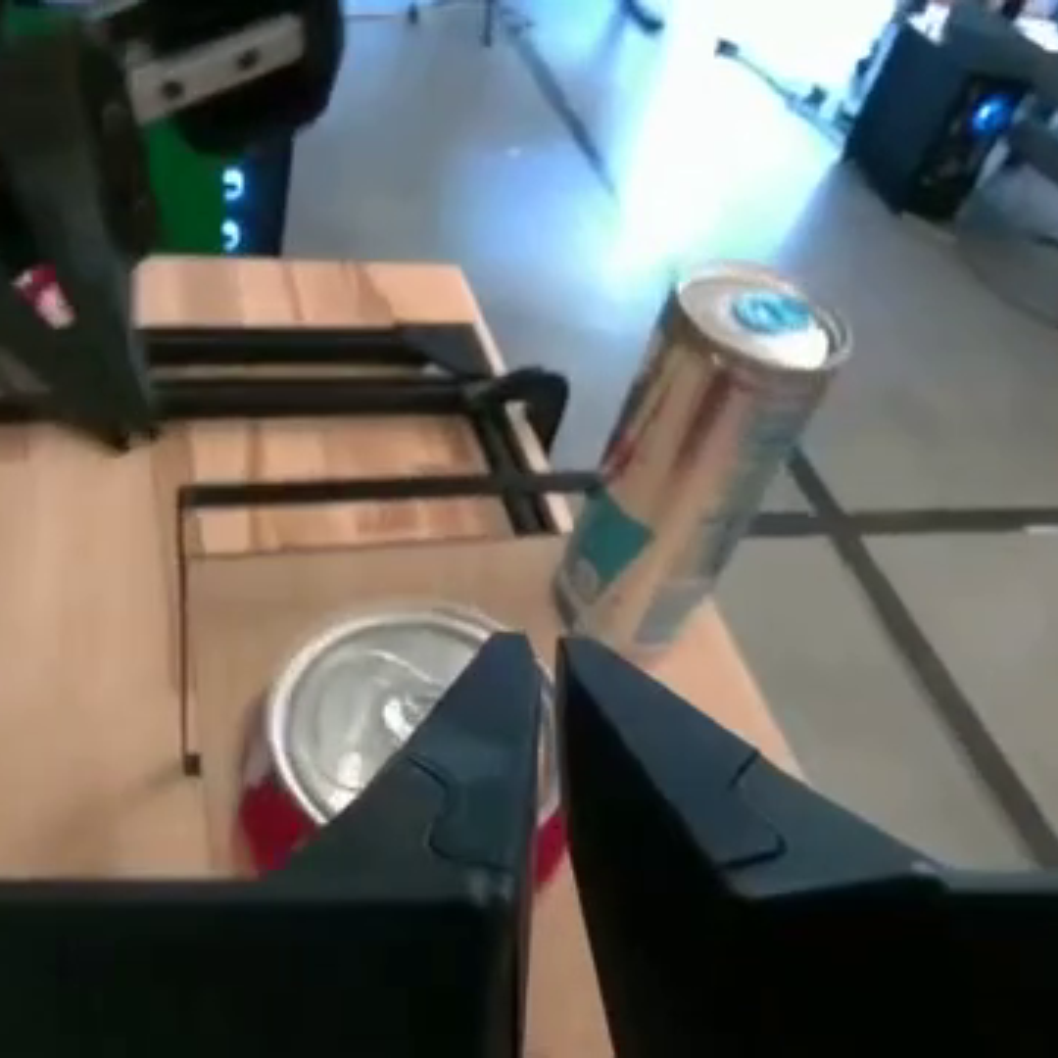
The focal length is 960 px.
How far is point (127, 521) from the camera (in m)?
0.541
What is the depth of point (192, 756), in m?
0.445
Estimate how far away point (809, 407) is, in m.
0.272
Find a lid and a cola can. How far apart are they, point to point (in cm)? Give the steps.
Lid: at (365, 680), depth ≈ 17.4 cm
Cola can: at (750, 348), depth ≈ 26.0 cm
Gap across the image ≈ 12.2 cm
Depth gap = 26.0 − 17.4 = 8.6 cm
Distance = √(gap across the image² + depth gap²) = √(12.2² + 8.6²) = 14.9 cm
